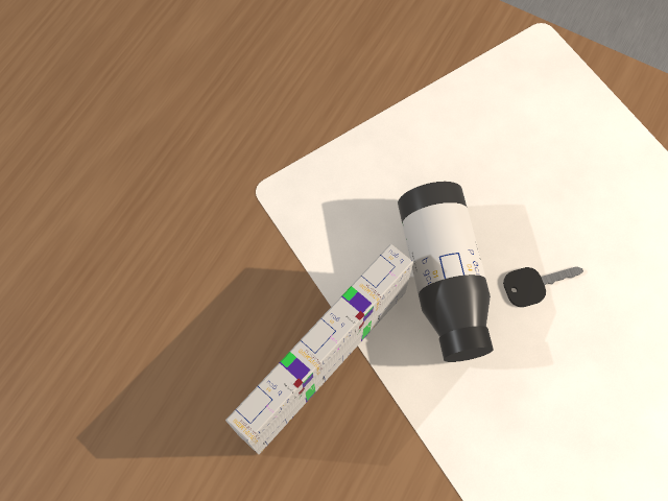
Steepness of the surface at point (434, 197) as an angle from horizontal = 5 degrees
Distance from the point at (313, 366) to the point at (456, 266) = 10.6 cm
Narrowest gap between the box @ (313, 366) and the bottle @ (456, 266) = 0.5 cm
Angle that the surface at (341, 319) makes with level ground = 0 degrees
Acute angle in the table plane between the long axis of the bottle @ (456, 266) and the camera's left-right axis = 80 degrees
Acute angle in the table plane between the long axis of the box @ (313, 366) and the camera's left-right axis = 48 degrees
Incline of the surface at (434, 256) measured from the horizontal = 28 degrees
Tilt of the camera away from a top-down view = 22 degrees
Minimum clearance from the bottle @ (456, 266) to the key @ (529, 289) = 2.1 cm
